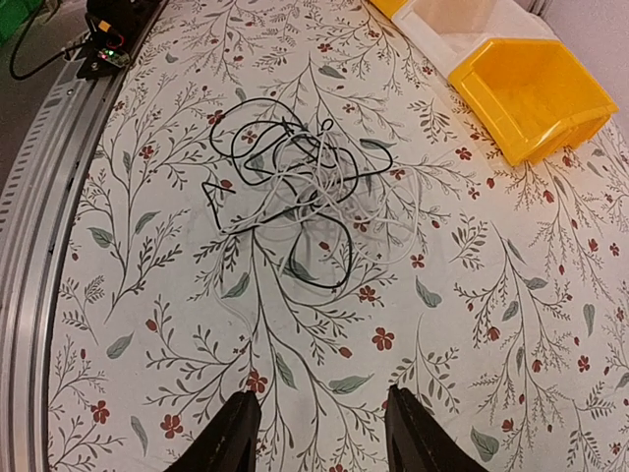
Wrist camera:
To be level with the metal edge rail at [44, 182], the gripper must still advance 21.2 cm.
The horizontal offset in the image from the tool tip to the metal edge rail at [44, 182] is 29.1 cm to the left.
